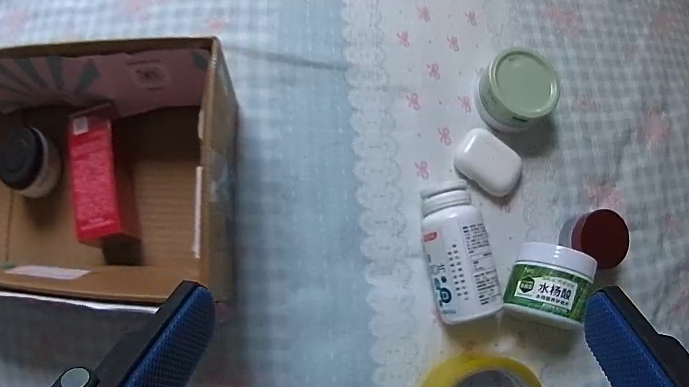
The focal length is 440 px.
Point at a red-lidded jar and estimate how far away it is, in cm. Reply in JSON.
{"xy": [600, 236], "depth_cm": 34.5}
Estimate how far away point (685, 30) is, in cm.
49.5
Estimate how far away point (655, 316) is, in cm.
36.6
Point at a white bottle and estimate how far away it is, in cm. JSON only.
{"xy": [459, 254], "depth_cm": 31.1}
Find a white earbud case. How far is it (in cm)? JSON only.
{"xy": [488, 162], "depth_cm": 36.4}
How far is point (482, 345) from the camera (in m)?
0.34
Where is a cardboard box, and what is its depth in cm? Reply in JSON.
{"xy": [217, 126], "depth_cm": 26.1}
